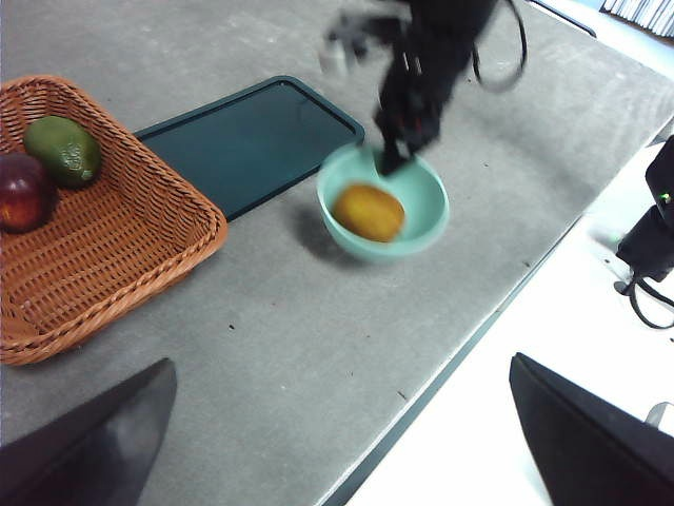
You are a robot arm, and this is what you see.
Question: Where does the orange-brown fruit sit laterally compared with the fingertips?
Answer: About 22 millimeters to the right.

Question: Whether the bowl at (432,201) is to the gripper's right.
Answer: yes

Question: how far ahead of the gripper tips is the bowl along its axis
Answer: The bowl is 361 millimeters ahead.

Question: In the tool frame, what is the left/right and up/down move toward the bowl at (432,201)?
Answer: Move 86 millimeters to the right and 48 millimeters down.

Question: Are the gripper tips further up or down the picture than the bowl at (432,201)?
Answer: The gripper tips are further down in the picture.

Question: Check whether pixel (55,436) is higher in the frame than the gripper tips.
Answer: No.

